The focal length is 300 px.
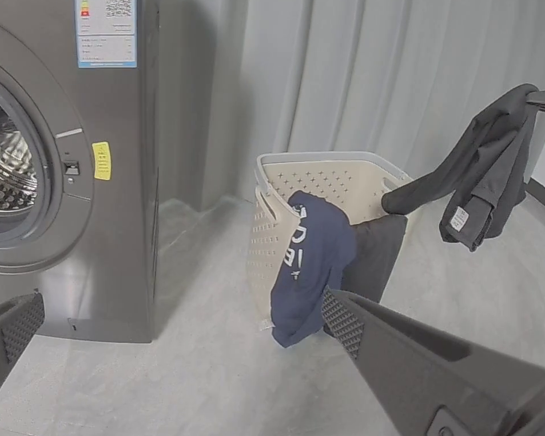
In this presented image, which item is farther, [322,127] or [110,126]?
[322,127]

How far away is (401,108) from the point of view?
3.690ft

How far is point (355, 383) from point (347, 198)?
1.630ft

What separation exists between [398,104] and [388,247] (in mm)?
736

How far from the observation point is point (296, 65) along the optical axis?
835 mm

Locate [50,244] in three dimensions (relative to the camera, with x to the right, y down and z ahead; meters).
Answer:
(-0.347, 0.060, 0.392)

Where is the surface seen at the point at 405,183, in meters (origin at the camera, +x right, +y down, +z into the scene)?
(0.347, -0.077, 0.772)

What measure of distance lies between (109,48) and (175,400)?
2.143ft

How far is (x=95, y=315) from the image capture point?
520mm

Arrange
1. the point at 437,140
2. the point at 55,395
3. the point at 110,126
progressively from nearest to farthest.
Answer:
1. the point at 110,126
2. the point at 55,395
3. the point at 437,140

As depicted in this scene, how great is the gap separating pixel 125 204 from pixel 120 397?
439 millimetres

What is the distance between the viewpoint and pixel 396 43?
35.34 inches

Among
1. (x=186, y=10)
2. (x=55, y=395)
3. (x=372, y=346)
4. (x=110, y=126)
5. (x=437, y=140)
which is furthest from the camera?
(x=437, y=140)

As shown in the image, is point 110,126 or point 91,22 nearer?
point 91,22

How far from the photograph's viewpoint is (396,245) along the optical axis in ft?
2.111

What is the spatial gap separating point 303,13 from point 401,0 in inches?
14.72

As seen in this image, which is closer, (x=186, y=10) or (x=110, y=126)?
(x=110, y=126)

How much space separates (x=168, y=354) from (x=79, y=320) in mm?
217

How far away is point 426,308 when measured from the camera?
91.1 centimetres

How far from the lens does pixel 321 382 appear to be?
68.0cm

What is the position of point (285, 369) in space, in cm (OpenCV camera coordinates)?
(4.3, 35.1, 68.8)

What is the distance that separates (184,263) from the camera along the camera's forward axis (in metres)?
0.868

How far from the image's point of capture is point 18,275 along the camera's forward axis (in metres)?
0.412
